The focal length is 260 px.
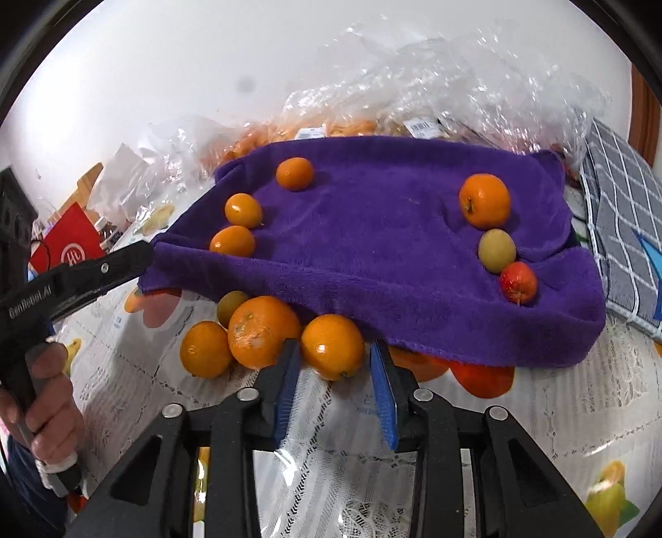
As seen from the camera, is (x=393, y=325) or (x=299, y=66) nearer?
(x=393, y=325)

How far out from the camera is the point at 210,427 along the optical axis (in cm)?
6.4

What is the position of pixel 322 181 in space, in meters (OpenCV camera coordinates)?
(-0.015, -0.107, 0.259)

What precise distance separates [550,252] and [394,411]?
147mm

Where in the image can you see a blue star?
[652,257]

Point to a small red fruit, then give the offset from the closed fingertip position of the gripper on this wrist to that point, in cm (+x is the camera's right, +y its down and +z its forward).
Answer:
[518,283], offset (9.8, -3.6, -1.7)

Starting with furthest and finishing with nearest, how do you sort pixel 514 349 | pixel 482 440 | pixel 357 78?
pixel 357 78 → pixel 514 349 → pixel 482 440

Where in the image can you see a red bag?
[70,244]

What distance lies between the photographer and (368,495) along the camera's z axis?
0.084 metres

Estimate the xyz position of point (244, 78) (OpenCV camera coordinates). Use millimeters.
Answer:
(-175, -388, 348)

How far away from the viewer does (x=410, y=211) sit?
198mm

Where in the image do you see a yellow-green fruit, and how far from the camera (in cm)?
(497, 250), 13.3 cm

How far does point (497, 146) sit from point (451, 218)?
15.7cm

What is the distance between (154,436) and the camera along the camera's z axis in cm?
5.0

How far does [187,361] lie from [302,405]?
0.070 metres

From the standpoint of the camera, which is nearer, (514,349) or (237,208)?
(514,349)

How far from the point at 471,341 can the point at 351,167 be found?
0.230m

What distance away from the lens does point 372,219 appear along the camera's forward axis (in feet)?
0.657

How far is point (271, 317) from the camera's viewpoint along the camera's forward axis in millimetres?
122

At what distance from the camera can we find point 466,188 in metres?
0.161

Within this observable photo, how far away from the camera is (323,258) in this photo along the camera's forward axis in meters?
0.180
